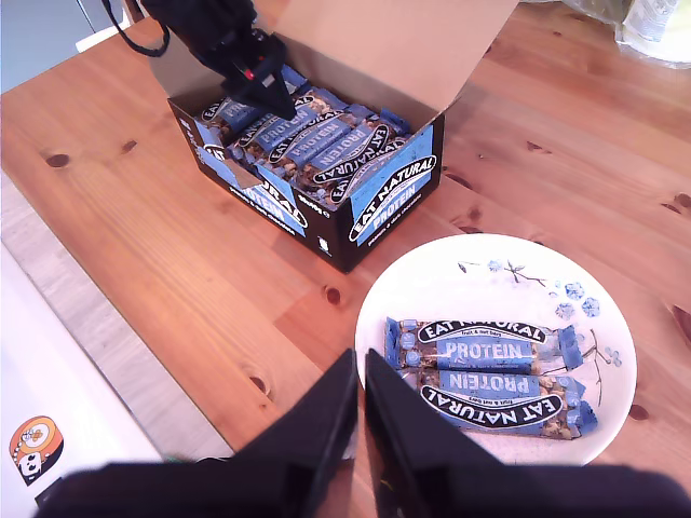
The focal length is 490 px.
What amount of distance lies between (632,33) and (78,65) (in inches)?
28.86

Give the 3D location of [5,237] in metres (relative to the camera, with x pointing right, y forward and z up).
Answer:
(-0.363, 0.513, 0.025)

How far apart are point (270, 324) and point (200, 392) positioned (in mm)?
77

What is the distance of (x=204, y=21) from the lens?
1.191 feet

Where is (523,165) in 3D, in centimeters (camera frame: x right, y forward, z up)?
(17.4, 49.9, 9.8)

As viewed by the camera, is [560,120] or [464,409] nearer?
[464,409]

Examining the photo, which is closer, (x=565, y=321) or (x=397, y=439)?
(x=397, y=439)

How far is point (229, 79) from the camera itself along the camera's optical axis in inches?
15.56

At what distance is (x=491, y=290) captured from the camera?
0.408 m

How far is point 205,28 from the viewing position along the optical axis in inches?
14.44

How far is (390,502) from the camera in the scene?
3.66 inches

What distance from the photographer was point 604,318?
14.21 inches

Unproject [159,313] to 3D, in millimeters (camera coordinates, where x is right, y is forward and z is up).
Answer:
(-174, 440, -46)

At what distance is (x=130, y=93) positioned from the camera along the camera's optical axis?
64.7 centimetres

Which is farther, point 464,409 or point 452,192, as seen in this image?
point 452,192

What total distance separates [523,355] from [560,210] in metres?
0.175

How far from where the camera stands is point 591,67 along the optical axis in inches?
22.83

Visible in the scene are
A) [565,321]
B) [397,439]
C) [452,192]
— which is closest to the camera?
[397,439]

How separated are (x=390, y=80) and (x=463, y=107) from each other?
0.144 metres

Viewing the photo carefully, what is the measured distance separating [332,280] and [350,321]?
46 millimetres

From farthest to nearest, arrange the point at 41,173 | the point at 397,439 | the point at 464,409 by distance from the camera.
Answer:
the point at 41,173 → the point at 464,409 → the point at 397,439

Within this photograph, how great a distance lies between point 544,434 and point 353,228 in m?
0.206

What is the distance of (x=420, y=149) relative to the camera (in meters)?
0.421
